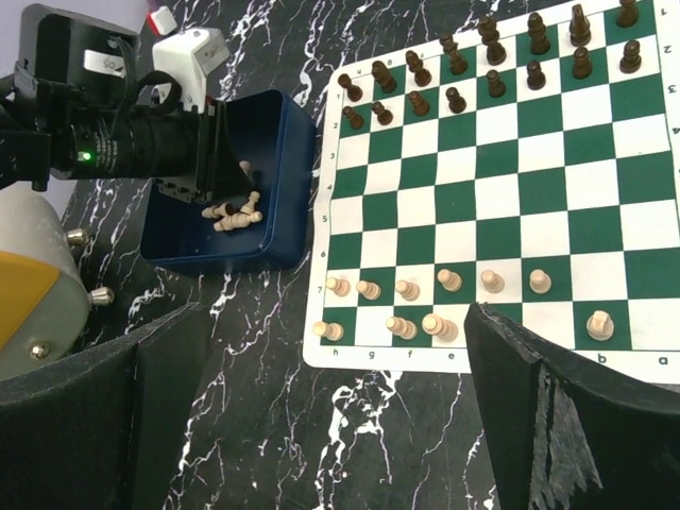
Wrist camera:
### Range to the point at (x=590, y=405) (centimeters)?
The depth is 7.0 centimeters.

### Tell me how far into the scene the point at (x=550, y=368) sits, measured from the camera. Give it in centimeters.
I'd say 8.7 centimeters.

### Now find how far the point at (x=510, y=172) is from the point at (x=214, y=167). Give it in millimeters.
Best guess: 272 millimeters.

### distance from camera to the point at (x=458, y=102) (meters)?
The depth is 0.427 meters.

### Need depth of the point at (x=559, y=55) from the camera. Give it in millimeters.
Roughly 401 millimeters from the viewpoint.

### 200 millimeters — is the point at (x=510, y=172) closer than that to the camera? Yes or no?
no

